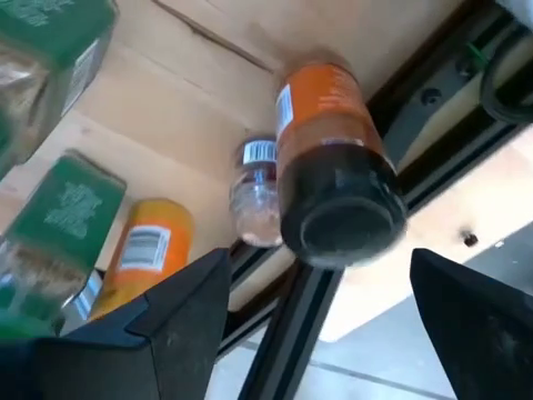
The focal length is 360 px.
<question>Sideways adjustment for the green-lidded jar @ 33,271?</question>
<answer>0.131 meters to the left</answer>
<question>How much left-right adjustment before the fingers are lined up with the spice jar @ 342,210?</question>
<answer>0.007 meters to the right</answer>
<question>how far is the spice jar @ 342,210 in front of gripper along the direction its pointing</question>
<answer>about 0.016 meters</answer>
